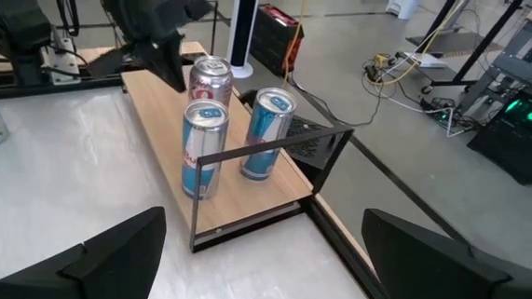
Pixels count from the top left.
Question: Is the silver-and-red cola can seen at x=211, y=79 inside 620 mm of the manipulator's finger tips? (Y/N)
Answer: Y

Question: Is the blue Red Bull can seen at x=274, y=108 inside 400 mm of the manipulator's finger tips? (Y/N)
Answer: Y

